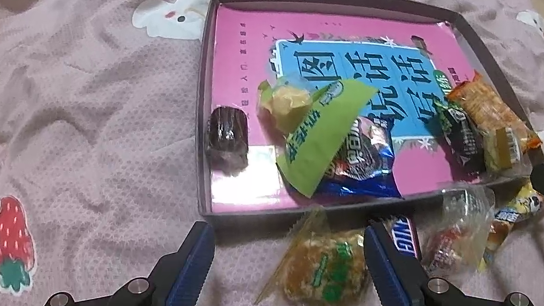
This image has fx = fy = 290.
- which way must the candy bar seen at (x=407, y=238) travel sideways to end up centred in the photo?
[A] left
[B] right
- [A] left
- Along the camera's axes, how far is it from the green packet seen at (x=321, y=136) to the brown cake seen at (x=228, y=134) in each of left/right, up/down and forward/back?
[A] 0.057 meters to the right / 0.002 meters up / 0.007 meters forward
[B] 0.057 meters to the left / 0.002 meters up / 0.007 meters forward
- [B] 0.057 meters to the left / 0.002 meters up / 0.007 meters forward
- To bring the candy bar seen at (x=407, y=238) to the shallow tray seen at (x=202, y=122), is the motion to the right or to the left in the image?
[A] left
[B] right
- [A] left
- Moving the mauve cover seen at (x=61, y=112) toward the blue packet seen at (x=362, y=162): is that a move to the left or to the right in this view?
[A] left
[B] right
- [B] right
